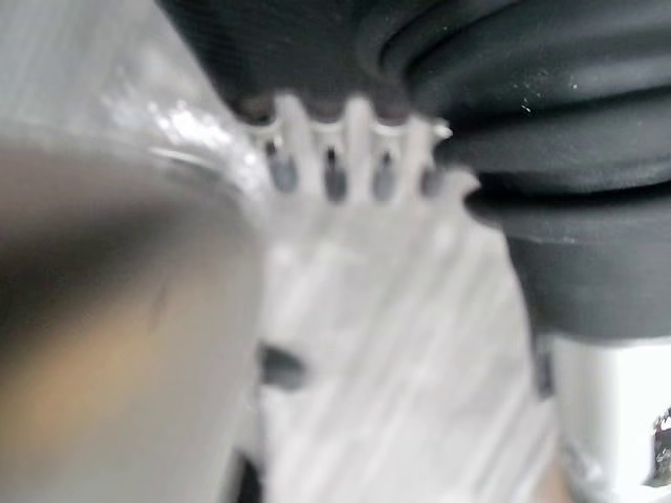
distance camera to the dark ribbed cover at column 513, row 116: 5.6 cm
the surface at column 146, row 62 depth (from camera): 45.1 cm
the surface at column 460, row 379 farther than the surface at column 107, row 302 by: 56.9 cm
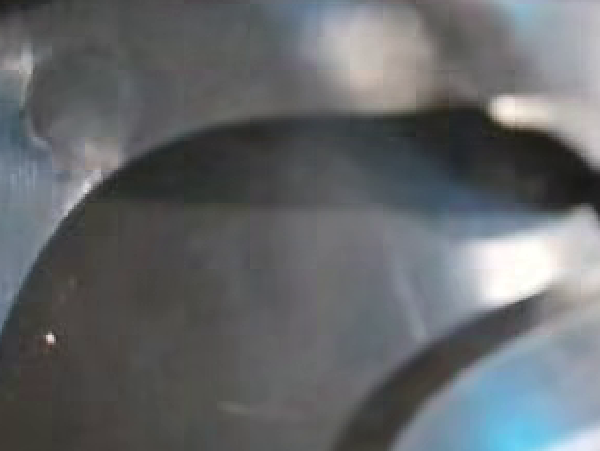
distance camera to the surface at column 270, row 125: 9.4 cm
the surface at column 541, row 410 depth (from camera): 12.4 cm
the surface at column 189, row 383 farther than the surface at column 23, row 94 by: 2.7 cm
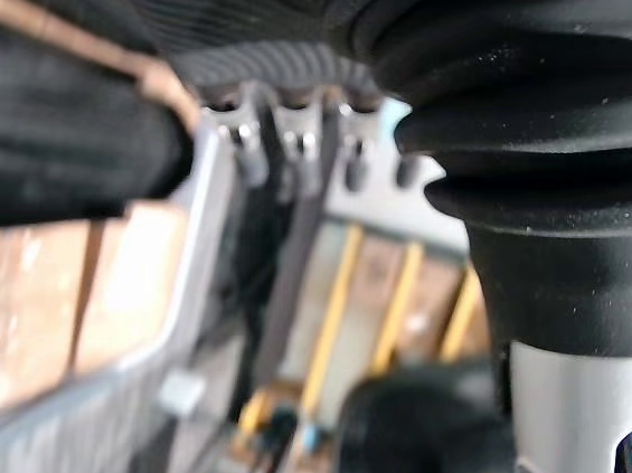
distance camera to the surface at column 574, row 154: 5.8 cm
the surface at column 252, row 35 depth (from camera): 8.4 cm
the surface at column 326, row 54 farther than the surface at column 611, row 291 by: 2.5 cm
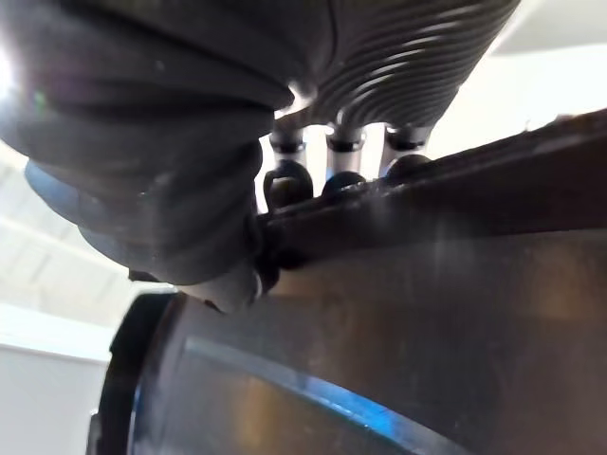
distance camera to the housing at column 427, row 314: 7.1 cm
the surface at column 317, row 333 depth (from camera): 9.0 cm
